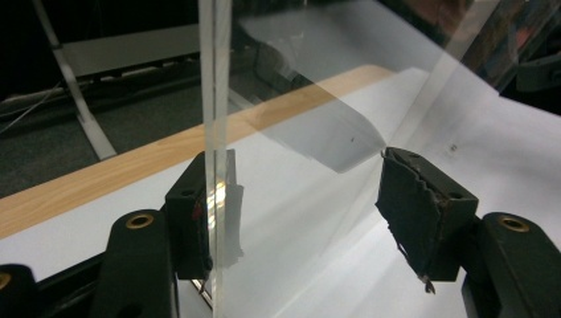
Query: In terms of distance to the camera, which is greater: the point at 310,297 or the point at 119,49?
Result: point at 119,49
Query: What is the distance between the camera and the point at 459,285 (inches)? Leave out the unit.
Result: 8.5
Query: Need depth of the point at 48,199 from the camera. Use inches. Leave out the unit.
Result: 11.1
